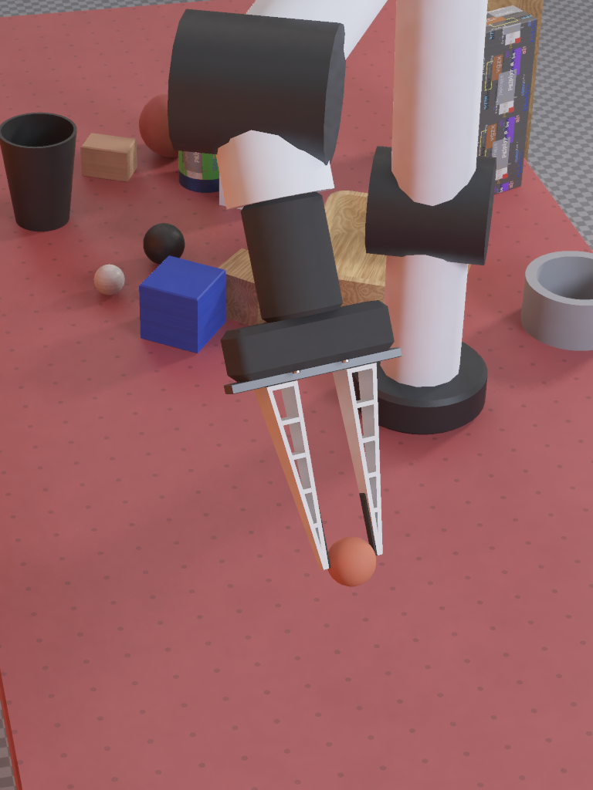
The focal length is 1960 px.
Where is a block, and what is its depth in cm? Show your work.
Position in the image: (109, 157)
Endpoints: (81, 153), (136, 161)
Apparent span = √((136 − 81)² + (161 − 153)²) = 56 px
Real span ≈ 5.7 cm
Depth = focal length × real span / apparent span = 1960 × 5.7 / 56 = 199.5 cm
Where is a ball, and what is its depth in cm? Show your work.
Position in the image: (109, 279)
Endpoints: (109, 265), (109, 295)
Apparent span = 295 − 265 = 30 px
Real span ≈ 2.8 cm
Depth = focal length × real span / apparent span = 1960 × 2.8 / 30 = 182.9 cm
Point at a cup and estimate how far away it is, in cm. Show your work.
Position in the image: (39, 168)
Endpoints: (38, 113), (38, 231)
Apparent span = 231 − 113 = 118 px
Real span ≈ 11.5 cm
Depth = focal length × real span / apparent span = 1960 × 11.5 / 118 = 191.0 cm
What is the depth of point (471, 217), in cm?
154.3
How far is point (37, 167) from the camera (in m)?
1.869
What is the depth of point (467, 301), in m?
1.831
